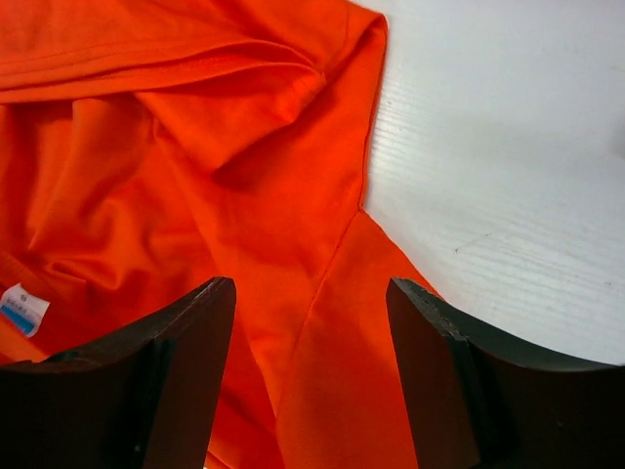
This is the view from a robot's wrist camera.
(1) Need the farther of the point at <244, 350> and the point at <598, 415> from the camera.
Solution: point at <244, 350>
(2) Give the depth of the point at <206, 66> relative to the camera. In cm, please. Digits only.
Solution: 21.7
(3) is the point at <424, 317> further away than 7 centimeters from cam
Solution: yes
